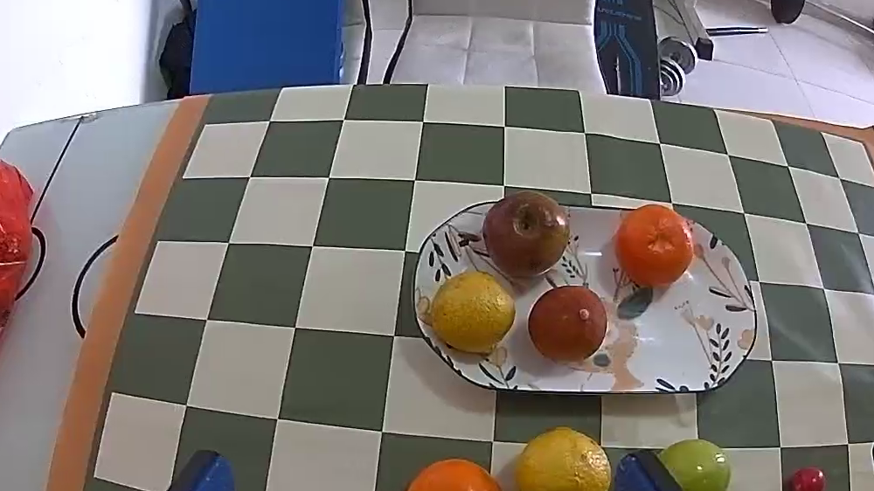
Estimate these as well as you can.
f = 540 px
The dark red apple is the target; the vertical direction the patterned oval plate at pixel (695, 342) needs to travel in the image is up.
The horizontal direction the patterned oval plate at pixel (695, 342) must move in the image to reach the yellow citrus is left.
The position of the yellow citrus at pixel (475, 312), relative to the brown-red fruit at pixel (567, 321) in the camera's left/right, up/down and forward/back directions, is 6 centimetres to the left, 1 centimetre up and 1 centimetre forward.
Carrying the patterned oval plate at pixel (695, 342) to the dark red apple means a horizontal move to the left in the frame.
